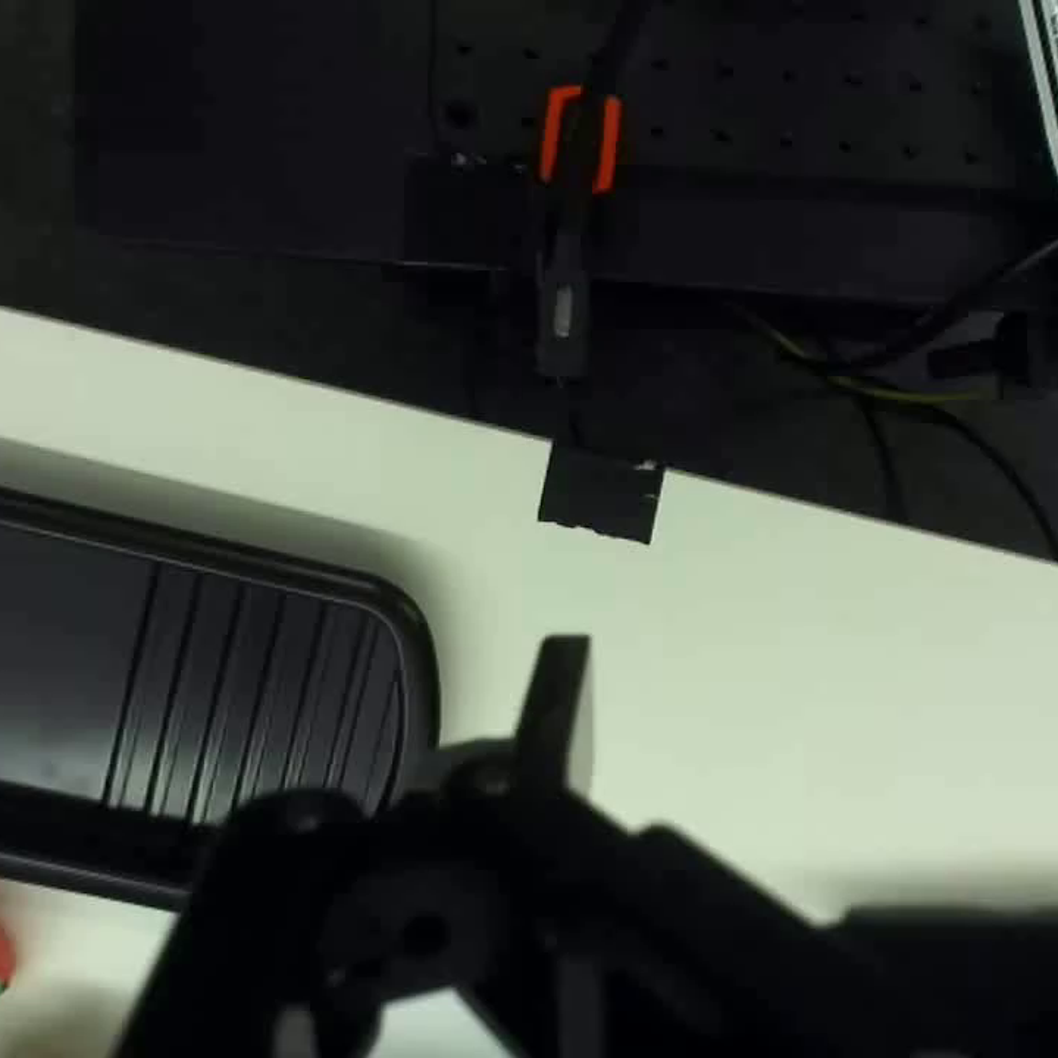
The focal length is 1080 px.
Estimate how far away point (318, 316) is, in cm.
120.8
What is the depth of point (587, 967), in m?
0.09
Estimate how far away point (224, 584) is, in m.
0.47
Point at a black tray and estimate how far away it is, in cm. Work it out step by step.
Location: (65, 673)
Edges: (57, 885), (143, 523)
Apparent span = sqrt((143 - 57)^2 + (885 - 523)^2) = 372 px
Actual span: about 15.7 cm
Depth = focal length * actual span / apparent span = 1080 * 15.7 / 372 = 45.6 cm
